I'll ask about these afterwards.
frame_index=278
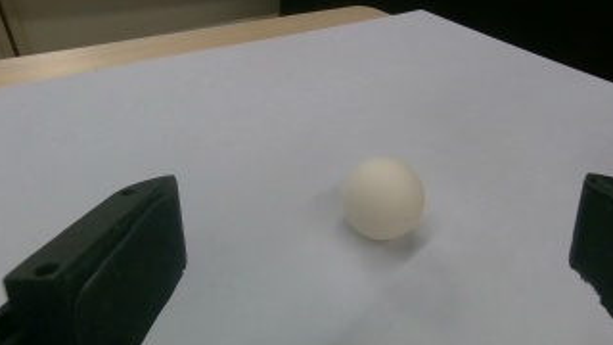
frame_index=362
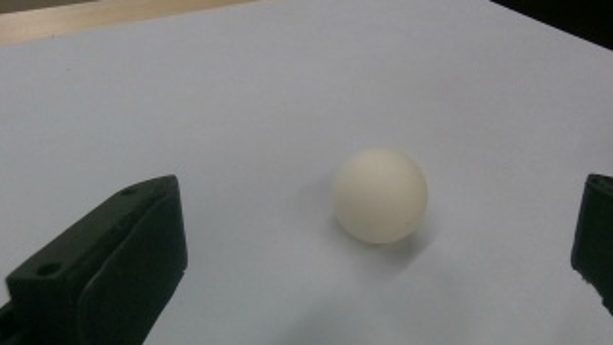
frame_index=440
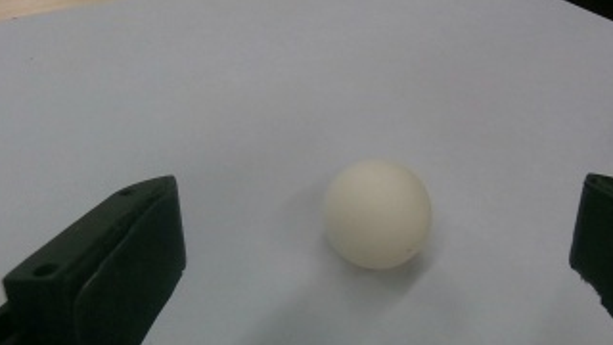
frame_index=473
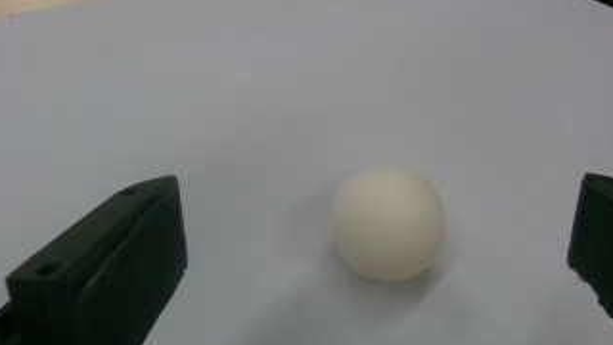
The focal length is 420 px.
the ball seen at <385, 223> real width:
4 cm
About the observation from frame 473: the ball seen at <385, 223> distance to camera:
13 cm
